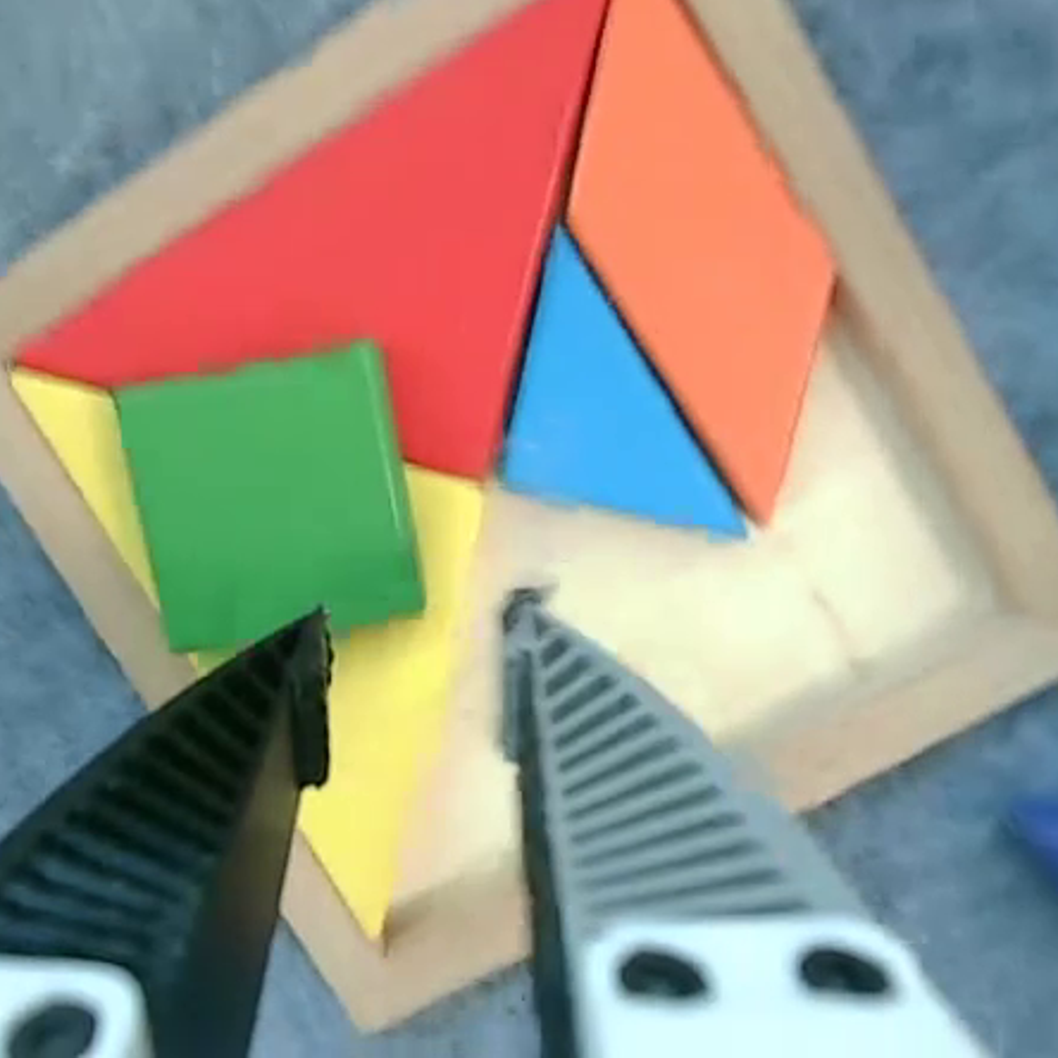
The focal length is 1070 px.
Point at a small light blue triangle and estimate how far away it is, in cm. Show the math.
Location: (606, 427)
Opposite edges: (502, 471), (656, 376)
Apparent size = √((656 − 502)² + (471 − 376)²) = 181 px
Physical size ≈ 2.3 cm
Depth = focal length × physical size / apparent size = 1070 × 2.3 / 181 = 13.6 cm
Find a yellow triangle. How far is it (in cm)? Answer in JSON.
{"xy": [403, 751], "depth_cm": 14.9}
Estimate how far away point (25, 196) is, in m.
0.151
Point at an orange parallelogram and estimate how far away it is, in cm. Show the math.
Location: (696, 270)
Opposite edges: (606, 287), (781, 182)
Apparent size = √((781 − 606)² + (287 − 182)²) = 204 px
Physical size ≈ 2.4 cm
Depth = focal length × physical size / apparent size = 1070 × 2.4 / 204 = 12.6 cm
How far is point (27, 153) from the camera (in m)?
0.150
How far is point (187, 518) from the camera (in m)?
0.139
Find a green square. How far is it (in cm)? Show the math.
Location: (272, 494)
Opposite edges: (142, 529), (406, 475)
Apparent size = √((406 − 142)² + (529 − 475)²) = 269 px
Physical size ≈ 3.5 cm
Depth = focal length × physical size / apparent size = 1070 × 3.5 / 269 = 13.9 cm
